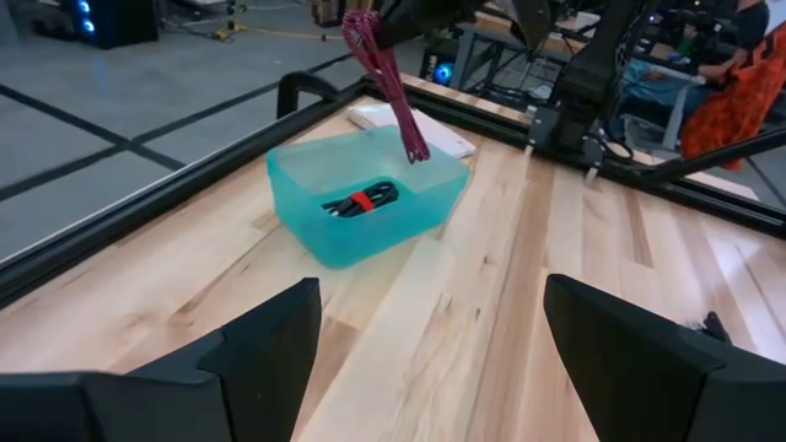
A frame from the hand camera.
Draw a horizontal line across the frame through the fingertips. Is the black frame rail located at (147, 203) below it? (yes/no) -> no
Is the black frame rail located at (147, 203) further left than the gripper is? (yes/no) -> yes
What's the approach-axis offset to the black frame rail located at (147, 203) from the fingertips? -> 25.1 centimetres
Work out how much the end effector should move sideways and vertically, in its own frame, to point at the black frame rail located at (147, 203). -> left by 24.0 centimetres, down by 5.0 centimetres
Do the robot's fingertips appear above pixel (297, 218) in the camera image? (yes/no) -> no
